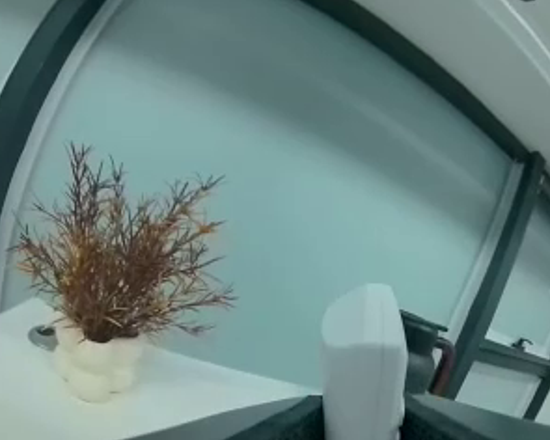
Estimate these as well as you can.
The image puts the surface at [424, 420] at a depth of 6.7 centimetres.
The image puts the surface at [370, 109] at a depth of 86.6 centimetres.
The image puts the surface at [200, 55] at a depth of 80.5 centimetres.
The image puts the surface at [431, 347] at a depth of 37.3 centimetres.
The image puts the surface at [353, 176] at a depth of 85.9 centimetres.
The image puts the surface at [517, 27] at a depth of 54.9 centimetres.
The camera is separated from the surface at [176, 55] by 79.8 centimetres.
A string stretched from the surface at [370, 109] to the surface at [200, 55] would measure 54.6 centimetres.
